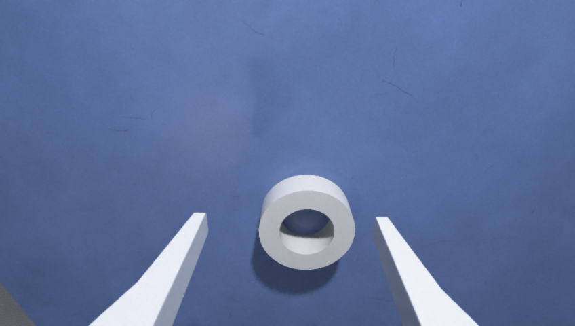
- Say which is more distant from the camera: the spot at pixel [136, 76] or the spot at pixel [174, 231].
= spot at pixel [174, 231]
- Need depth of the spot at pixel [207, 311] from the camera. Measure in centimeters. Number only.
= 24.2
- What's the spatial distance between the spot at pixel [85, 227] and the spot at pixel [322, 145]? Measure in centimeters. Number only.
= 16.1
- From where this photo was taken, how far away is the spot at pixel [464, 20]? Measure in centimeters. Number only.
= 16.0
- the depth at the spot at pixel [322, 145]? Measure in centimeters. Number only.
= 18.7
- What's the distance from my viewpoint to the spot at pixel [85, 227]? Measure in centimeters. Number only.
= 21.1
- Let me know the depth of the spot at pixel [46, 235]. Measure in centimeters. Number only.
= 21.4
